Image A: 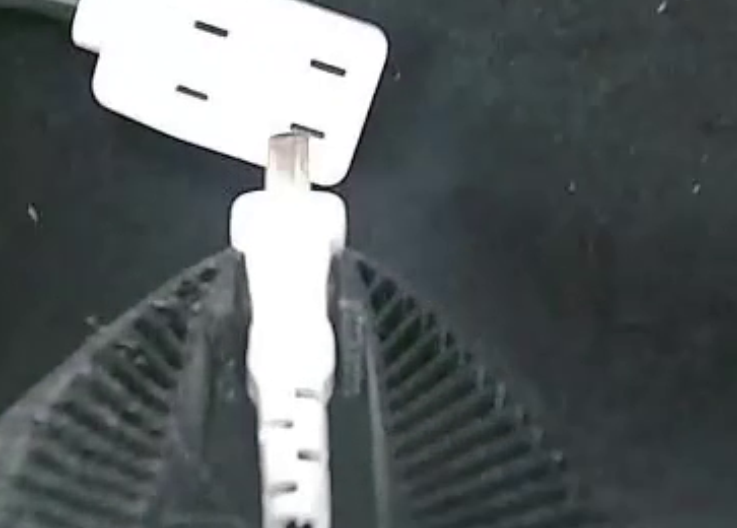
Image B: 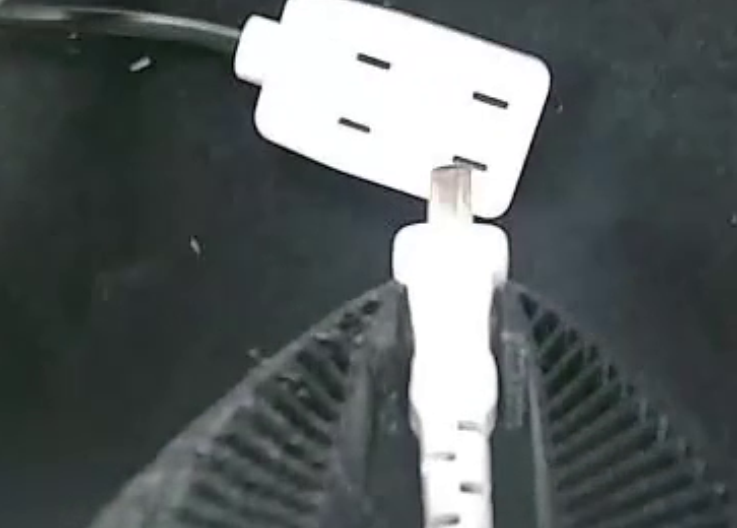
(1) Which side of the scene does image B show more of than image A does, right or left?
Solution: left
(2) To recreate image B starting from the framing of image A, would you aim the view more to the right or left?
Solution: left
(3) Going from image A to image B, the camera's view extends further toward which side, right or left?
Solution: left
